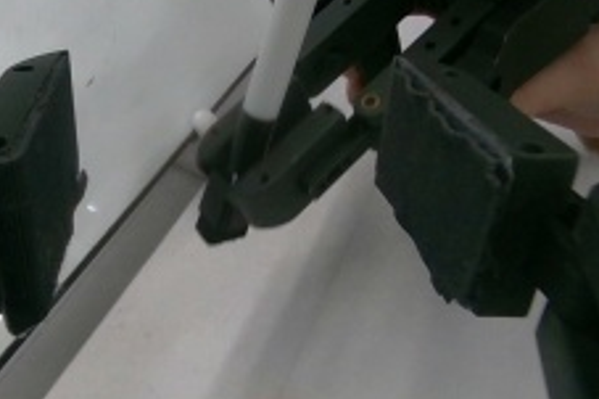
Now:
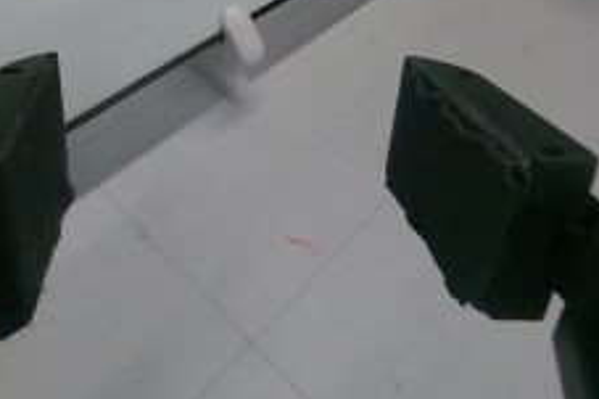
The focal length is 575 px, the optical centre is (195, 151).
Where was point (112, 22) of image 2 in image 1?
out of view
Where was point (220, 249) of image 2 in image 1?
out of view
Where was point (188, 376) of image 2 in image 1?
out of view
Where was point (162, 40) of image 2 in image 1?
out of view
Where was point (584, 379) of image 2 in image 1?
on the gripper
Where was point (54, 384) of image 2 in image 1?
out of view
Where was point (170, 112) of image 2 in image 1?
out of view
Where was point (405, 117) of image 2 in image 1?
on the gripper
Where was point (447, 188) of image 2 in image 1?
on the gripper
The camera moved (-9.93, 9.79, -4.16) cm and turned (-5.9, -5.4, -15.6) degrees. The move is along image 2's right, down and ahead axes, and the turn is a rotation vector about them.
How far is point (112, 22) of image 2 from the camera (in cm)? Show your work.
In image 1: out of view, so can't triangulate
Estimated depth ≈ 18.9 cm
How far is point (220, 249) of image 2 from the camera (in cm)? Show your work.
In image 1: out of view, so can't triangulate
Estimated depth ≈ 19.7 cm
